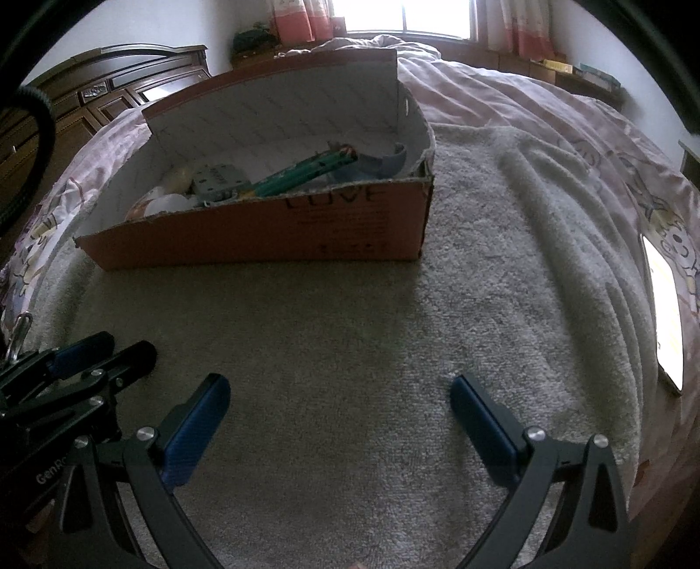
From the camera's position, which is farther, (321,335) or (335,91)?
(335,91)

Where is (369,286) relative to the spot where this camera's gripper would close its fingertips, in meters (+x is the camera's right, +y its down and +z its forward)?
(0.015, -0.044, 0.009)

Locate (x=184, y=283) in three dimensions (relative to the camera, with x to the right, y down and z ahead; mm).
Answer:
(-101, -10, 156)

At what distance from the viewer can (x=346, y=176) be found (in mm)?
153

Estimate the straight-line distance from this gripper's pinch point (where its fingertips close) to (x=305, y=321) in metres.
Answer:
0.031

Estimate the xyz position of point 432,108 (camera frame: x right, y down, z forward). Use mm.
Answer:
(122, -247, 266)

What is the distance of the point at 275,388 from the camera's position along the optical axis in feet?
0.384

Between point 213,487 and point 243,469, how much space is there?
0.068ft

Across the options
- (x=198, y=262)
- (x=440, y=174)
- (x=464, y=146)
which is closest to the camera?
(x=198, y=262)

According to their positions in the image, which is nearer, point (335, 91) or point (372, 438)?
point (372, 438)

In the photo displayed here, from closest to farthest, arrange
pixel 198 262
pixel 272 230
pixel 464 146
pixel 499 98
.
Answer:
pixel 272 230, pixel 198 262, pixel 464 146, pixel 499 98

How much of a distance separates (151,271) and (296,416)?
155 millimetres

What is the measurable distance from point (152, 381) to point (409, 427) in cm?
14.0

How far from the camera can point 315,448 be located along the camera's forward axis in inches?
4.00

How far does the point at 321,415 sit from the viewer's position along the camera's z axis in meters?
0.109

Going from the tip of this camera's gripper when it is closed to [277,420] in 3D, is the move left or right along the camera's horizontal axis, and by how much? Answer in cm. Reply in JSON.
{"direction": "left", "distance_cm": 2.8}

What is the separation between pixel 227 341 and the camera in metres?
0.132

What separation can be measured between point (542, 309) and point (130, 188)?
0.368 m

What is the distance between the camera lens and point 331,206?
0.369 feet

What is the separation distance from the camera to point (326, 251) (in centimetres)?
13.9

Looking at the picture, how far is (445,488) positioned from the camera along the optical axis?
3.36 inches

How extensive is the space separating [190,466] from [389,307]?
0.111 m

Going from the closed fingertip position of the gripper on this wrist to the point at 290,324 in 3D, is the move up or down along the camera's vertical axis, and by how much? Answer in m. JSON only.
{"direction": "up", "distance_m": 0.024}

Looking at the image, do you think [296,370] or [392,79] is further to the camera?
[392,79]

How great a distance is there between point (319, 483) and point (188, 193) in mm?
220

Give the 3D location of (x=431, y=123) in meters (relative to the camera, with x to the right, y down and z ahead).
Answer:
(0.097, -0.184, 0.223)

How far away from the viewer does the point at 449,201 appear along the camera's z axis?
6.52 inches
